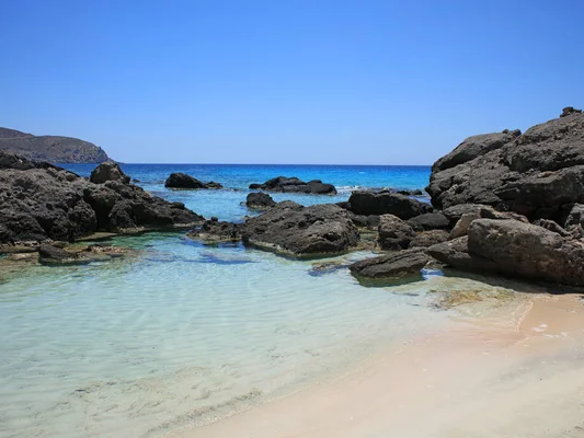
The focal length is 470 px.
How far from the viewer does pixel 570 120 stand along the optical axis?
1685 cm

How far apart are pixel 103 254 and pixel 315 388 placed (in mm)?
8665

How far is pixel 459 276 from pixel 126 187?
13.2m

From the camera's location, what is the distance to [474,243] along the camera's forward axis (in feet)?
32.3

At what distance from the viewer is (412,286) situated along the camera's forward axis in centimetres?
913

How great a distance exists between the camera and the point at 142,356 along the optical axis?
5.59m

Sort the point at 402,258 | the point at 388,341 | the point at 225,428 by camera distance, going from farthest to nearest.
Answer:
the point at 402,258, the point at 388,341, the point at 225,428

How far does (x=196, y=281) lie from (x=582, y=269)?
723 centimetres

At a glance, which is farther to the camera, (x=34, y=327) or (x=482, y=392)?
(x=34, y=327)

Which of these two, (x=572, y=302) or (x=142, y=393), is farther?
(x=572, y=302)

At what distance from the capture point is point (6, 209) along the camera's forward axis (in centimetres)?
1318

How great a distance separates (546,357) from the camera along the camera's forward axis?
5.62 m

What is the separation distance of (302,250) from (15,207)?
838 cm

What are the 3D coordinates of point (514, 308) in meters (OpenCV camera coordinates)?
(3.58, 1.44, 7.71)

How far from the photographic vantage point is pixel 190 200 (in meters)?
29.6

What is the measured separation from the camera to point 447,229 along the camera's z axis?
15976mm

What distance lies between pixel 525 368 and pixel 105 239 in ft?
41.4

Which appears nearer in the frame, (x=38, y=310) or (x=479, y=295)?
(x=38, y=310)

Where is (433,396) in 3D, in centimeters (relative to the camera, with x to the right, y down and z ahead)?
(136, 171, 458)

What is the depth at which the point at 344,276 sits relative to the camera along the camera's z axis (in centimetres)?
1008

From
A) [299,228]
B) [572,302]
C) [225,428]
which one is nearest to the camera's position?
[225,428]

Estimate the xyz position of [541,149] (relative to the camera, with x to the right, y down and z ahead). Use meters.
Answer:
(8.30, -2.31, 15.93)

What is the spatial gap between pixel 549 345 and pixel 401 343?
183 centimetres
